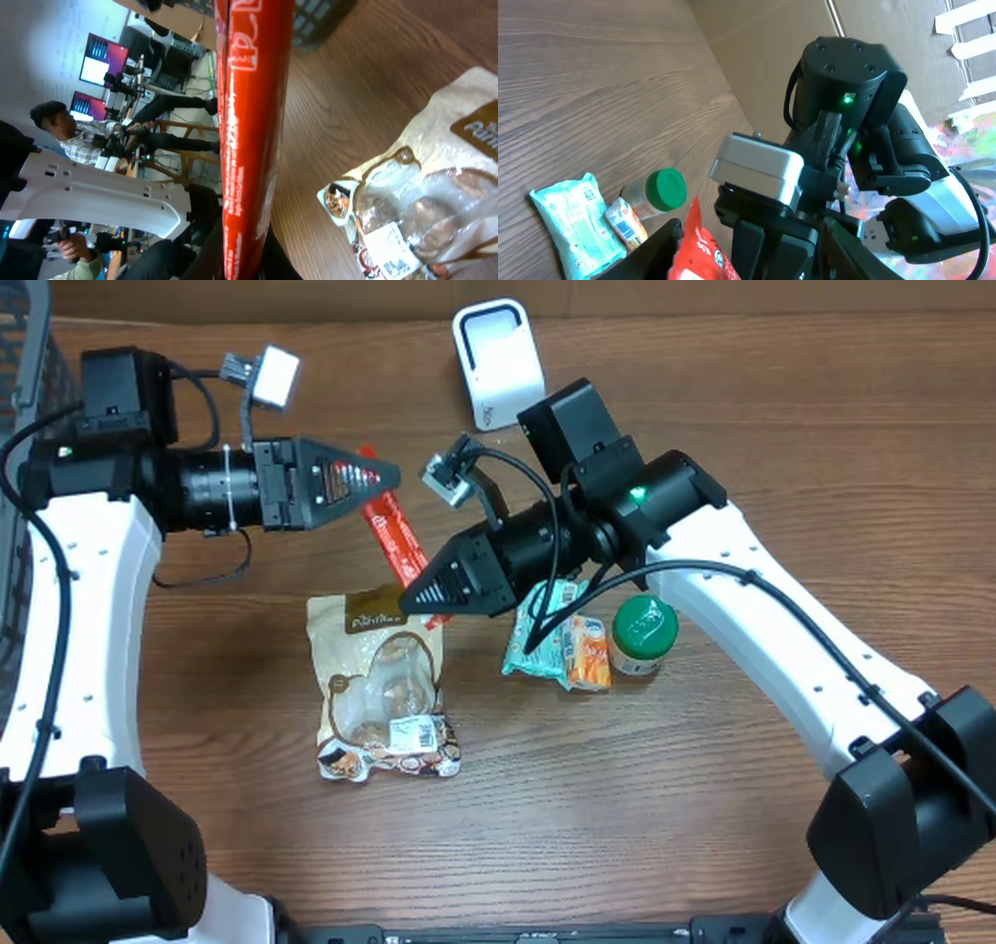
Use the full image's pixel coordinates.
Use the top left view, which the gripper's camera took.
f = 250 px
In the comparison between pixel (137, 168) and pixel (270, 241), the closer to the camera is pixel (270, 241).
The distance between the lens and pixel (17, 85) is 3.202 m.
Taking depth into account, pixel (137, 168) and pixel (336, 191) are 1.688 m apart.
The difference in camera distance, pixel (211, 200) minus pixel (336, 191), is 0.072 m.
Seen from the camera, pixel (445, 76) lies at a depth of 0.280 m.
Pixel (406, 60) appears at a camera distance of 0.320 m.
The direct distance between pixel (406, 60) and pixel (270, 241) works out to 0.342 m.
